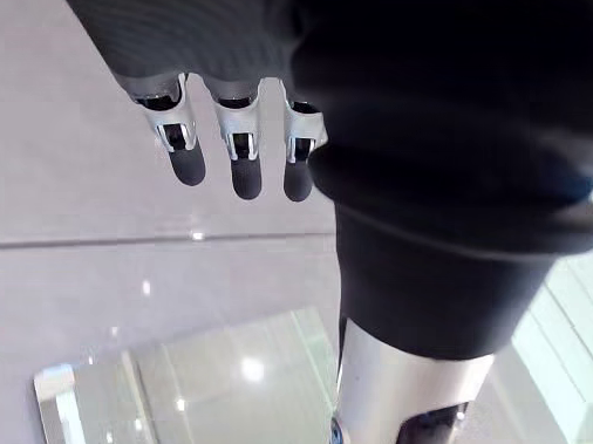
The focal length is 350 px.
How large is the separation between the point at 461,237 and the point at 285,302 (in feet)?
2.301

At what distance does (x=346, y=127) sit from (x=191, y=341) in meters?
0.583

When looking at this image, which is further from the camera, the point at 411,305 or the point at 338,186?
the point at 411,305

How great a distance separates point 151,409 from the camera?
0.499m

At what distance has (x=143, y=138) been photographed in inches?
29.93

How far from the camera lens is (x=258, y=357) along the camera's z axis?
0.642 meters

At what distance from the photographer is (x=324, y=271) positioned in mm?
870

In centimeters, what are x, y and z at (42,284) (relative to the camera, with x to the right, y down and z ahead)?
(-34.9, 8.7, 50.6)

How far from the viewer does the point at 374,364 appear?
125 millimetres

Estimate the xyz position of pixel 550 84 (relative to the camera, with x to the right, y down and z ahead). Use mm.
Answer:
(39, -21, 54)

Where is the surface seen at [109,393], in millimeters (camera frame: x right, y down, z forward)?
(-251, 231, 479)

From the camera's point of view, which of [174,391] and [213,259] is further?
[213,259]

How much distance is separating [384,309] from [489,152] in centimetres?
5.8

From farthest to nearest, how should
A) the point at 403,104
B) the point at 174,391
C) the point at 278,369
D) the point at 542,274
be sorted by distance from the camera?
the point at 278,369, the point at 174,391, the point at 542,274, the point at 403,104

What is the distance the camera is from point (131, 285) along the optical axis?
577 mm

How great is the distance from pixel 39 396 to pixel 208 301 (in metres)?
0.267

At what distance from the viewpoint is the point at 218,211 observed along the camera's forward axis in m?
0.775

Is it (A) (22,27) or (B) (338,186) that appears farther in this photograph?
(A) (22,27)

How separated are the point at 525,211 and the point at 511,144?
0.49 inches

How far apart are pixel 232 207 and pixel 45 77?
40.7cm

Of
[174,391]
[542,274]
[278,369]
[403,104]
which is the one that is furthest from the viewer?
[278,369]

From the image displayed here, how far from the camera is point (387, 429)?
0.464 feet

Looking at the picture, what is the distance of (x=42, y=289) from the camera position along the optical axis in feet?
1.647
